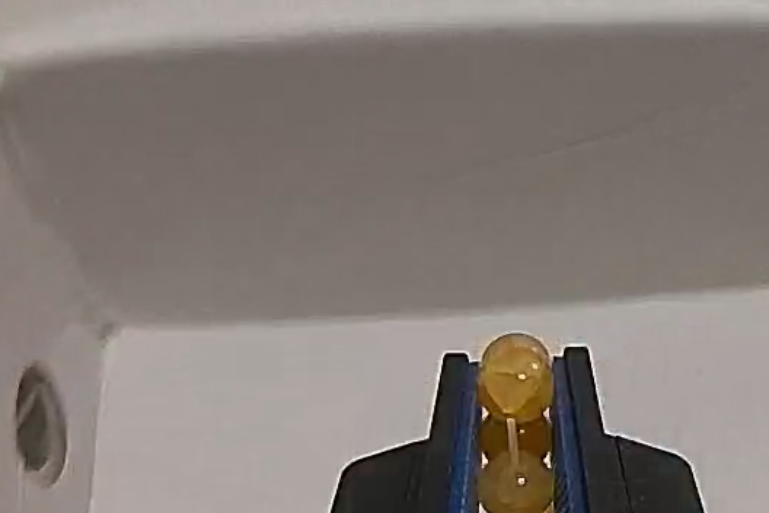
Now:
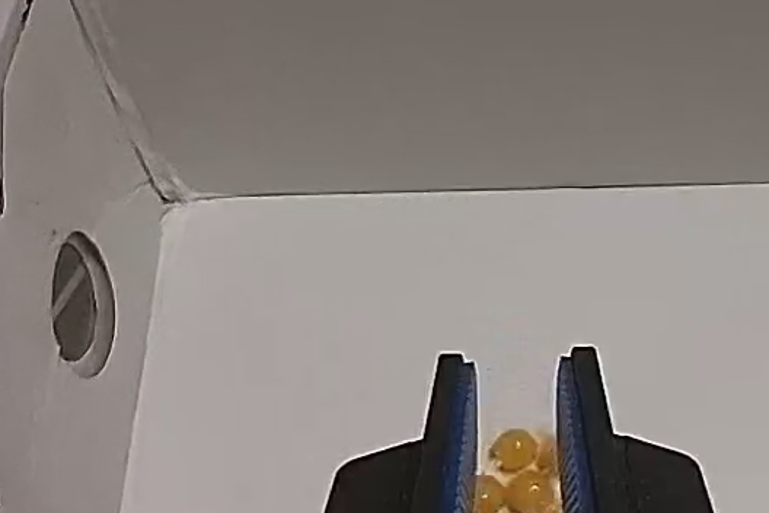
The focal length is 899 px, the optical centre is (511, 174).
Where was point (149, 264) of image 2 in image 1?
[93, 387]
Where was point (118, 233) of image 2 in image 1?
[66, 360]
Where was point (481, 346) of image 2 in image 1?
hidden
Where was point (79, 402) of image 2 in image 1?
[42, 507]
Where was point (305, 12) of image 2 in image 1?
[213, 179]
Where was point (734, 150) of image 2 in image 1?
[592, 273]
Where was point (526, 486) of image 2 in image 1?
out of view
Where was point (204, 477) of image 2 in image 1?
out of view
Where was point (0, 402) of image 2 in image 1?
out of view
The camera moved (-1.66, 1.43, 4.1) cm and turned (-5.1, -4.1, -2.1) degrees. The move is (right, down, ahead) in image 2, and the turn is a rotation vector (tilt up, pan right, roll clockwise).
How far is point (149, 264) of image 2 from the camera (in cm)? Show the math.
Match in image 1: (93, 387)
Lens distortion: too large to triangulate
Estimated depth ~ 23.3 cm
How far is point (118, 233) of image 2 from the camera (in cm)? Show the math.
Match in image 1: (66, 360)
Lens distortion: too large to triangulate
Estimated depth ~ 21.4 cm
